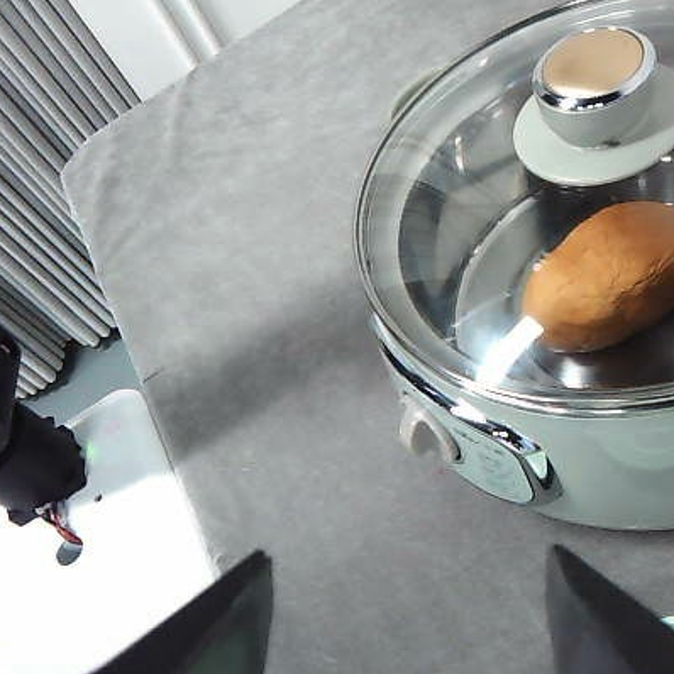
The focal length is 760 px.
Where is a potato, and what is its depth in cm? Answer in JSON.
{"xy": [615, 275], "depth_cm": 35.4}
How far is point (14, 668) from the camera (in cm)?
47.0
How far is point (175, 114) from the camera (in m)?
0.73
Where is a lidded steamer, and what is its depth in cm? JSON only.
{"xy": [646, 325], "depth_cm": 38.2}
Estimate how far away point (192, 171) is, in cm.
67.4
